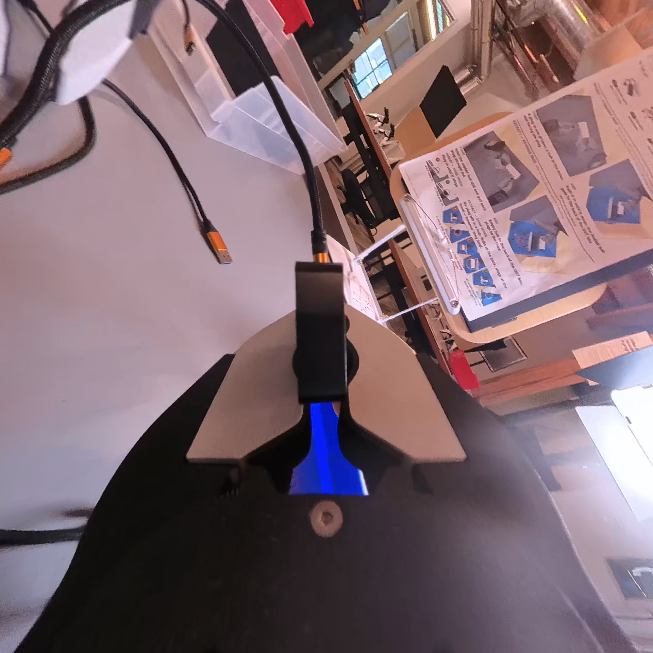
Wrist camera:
Q1. Of the blue box seen at (325,456) and the stand seen at (530,212), which has the smaller depth?
A1. the blue box

Q2. How much larger is the depth of the spot at pixel (429,362) than that of the spot at pixel (570,554)? I need it in mm. A rough figure will do.
A2. about 43 mm

Q3. Can you tell me which is farther away, the black hub seen at (319,336) or the spot at pixel (13,387)?
A3. the spot at pixel (13,387)

Q4. Which one is more in the foreground, the spot at pixel (638,409) or the spot at pixel (583,14)?
A4. the spot at pixel (638,409)

Q5. What's the camera's distance to the spot at pixel (560,385)? I need it in mm. A rough figure will do.
A5. about 2148 mm

Q6. What distance separates the spot at pixel (408,189) from the camera? I need it in mm. A rough figure will do.
A6. about 450 mm

